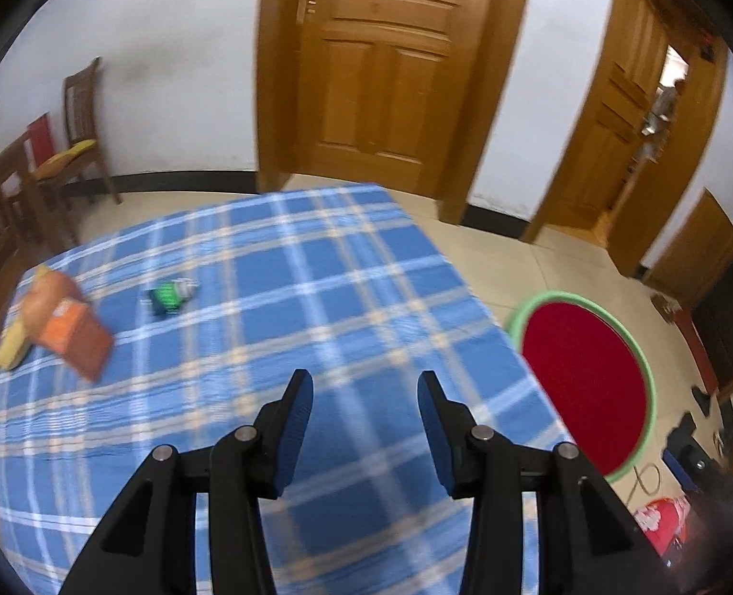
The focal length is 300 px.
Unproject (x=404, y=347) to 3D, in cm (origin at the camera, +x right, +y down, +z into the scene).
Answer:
(2.8, 3.8, 21.9)

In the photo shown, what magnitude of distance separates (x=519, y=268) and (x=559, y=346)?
1.062 m

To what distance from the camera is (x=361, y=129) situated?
1251mm

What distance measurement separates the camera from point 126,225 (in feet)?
3.594

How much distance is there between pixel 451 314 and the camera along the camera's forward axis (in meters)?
0.247

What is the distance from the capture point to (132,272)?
22.9 cm

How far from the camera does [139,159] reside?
1120 mm

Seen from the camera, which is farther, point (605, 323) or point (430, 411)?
point (605, 323)

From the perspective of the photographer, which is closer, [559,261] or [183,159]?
[183,159]

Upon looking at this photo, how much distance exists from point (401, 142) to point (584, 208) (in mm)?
1279

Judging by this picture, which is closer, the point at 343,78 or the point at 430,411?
the point at 430,411

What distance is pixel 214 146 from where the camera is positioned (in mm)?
1117

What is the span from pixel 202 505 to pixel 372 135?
1466mm

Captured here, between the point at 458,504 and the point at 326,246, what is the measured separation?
0.248 meters

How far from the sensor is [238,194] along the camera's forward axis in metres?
1.302

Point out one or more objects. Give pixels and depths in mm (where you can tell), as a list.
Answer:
- blue checked tablecloth (258, 254): 266 mm
- orange box (78, 333)
- yellow wrapper (11, 352)

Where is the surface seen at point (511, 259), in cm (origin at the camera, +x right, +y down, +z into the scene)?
(66.8, -17.5, 123.4)

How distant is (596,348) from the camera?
11.52 inches
